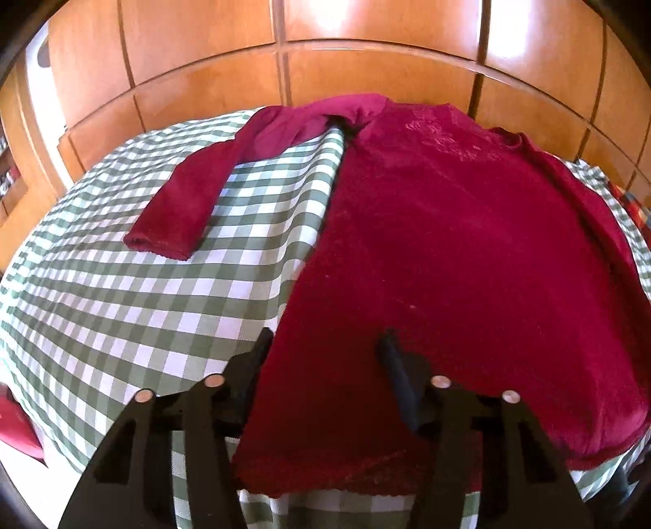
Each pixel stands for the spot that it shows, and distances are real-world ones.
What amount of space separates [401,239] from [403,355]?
3.60 inches

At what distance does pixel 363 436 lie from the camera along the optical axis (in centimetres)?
8.7

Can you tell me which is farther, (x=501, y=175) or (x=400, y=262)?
(x=501, y=175)

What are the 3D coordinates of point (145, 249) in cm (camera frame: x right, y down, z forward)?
(-16.5, -2.3, 18.7)

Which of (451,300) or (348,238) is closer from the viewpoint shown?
(451,300)

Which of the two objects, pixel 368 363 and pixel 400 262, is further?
pixel 400 262

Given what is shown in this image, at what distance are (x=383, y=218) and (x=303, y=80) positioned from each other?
0.412 metres

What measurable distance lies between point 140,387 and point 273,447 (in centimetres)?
10.3

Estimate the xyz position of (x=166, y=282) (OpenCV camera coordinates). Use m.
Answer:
(-0.125, 0.006, 0.169)

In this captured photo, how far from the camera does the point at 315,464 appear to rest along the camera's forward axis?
0.078 metres

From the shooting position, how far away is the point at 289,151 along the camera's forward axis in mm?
283

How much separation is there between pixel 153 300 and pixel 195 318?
0.048 metres

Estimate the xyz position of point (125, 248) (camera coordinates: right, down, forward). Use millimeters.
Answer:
(-205, -27, 197)

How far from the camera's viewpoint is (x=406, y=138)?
0.846ft

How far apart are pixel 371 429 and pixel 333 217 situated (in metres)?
0.135

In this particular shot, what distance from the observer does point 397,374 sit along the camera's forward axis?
8.5 cm

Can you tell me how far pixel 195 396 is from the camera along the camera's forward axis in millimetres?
65

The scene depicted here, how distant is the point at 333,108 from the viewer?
0.866ft

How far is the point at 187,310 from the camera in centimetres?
15.2

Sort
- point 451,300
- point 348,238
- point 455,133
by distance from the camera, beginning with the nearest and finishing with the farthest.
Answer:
1. point 451,300
2. point 348,238
3. point 455,133

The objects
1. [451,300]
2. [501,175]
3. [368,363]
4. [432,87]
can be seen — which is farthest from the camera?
[432,87]

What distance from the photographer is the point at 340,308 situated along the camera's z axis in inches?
4.97

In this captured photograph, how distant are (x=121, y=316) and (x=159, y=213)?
0.320ft
